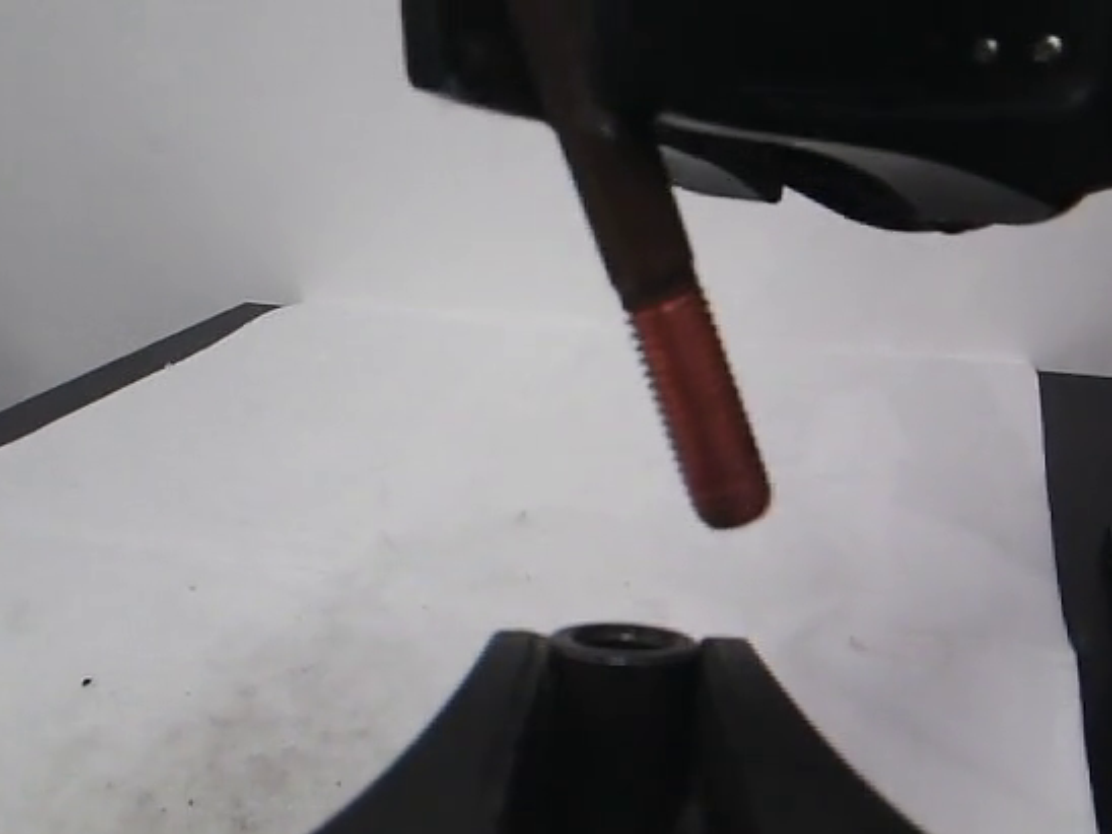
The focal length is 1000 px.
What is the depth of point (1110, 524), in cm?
46.8
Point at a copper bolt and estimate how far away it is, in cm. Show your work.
Position in the image: (692, 384)
Edges: (665, 299), (740, 524)
Size in the image = sqrt((740 - 665)^2 + (524 - 299)^2) = 237 px
Real size: about 2.8 cm
Depth = focal length * real size / size in the image = 1000 * 2.8 / 237 = 11.8 cm
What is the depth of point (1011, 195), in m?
0.130
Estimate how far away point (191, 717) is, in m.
0.380
